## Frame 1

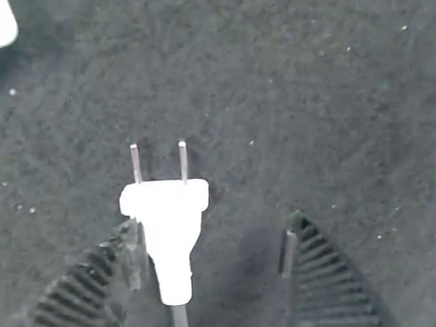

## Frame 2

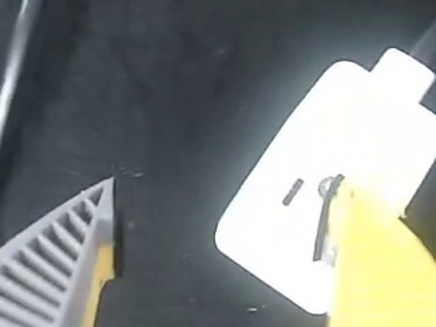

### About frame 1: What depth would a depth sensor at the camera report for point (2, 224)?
About 117 mm

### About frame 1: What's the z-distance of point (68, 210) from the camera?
About 120 mm

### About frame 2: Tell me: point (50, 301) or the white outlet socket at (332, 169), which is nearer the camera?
Point (50, 301)

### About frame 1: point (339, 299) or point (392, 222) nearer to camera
Point (339, 299)

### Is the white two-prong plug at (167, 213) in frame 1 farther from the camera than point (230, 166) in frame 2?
No

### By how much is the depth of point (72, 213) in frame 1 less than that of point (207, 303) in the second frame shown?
31 mm

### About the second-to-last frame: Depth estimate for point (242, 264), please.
About 141 mm

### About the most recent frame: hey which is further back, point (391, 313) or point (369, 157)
Point (369, 157)

